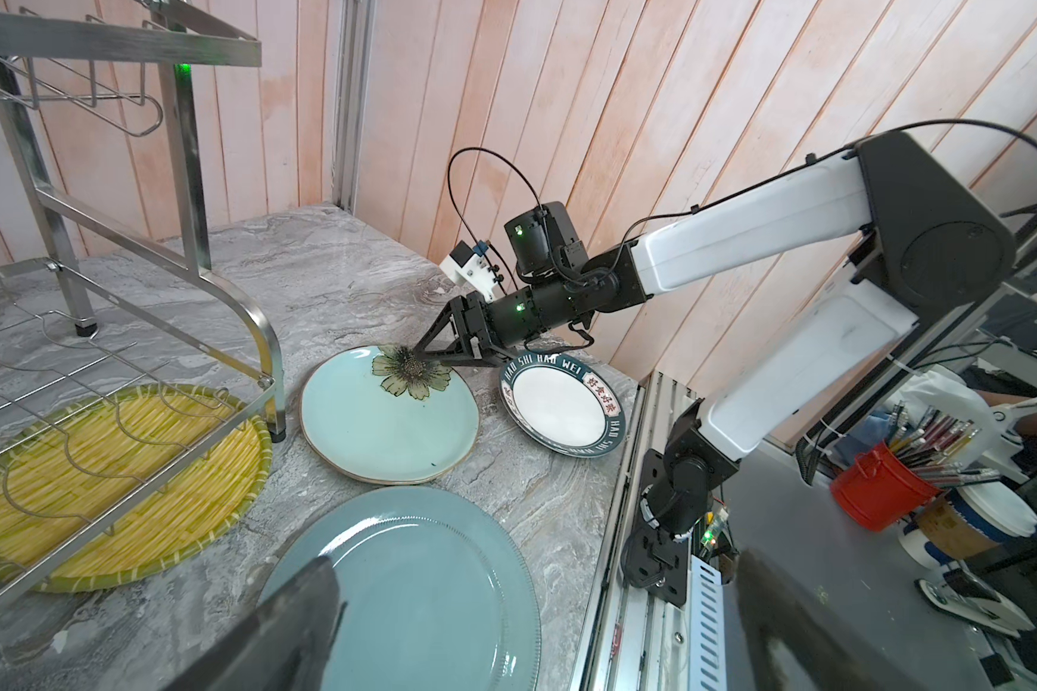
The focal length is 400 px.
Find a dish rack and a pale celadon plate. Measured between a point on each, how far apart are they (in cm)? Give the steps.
Dish rack: pixel (80, 361), depth: about 40.0 cm
Pale celadon plate: pixel (389, 439), depth: about 45.6 cm
Offset across the image: about 30.2 cm
Depth offset = 45.6 - 40.0 = 5.6 cm
Distance = sqrt(offset across the image^2 + depth offset^2) = sqrt(30.2^2 + 5.6^2) = 30.7 cm
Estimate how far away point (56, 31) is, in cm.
15.2
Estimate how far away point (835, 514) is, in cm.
64.8
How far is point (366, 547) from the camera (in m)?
0.36
